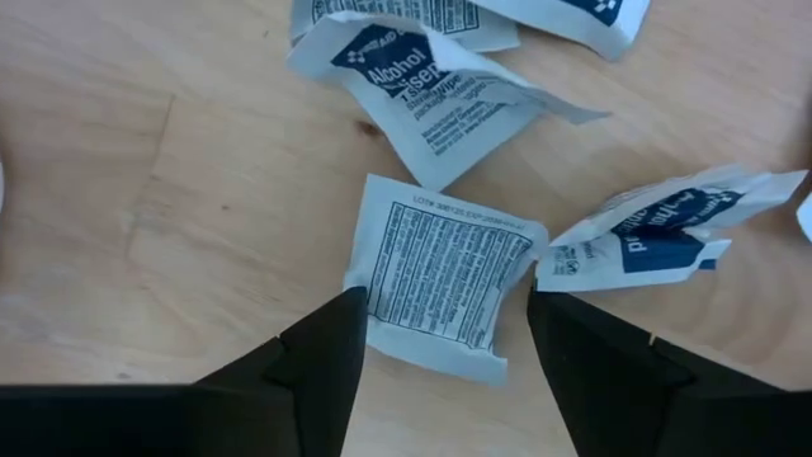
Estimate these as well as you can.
1. Pretend the robot grabs the white pad packet near (641, 245) and brings it to the small white packet near (484, 31). Does the gripper carry it left or right in the frame?
left
2. Take the white pad packet near (641, 245) as the reference point: in the frame, is the small white packet near (484, 31) up or down from it?
up
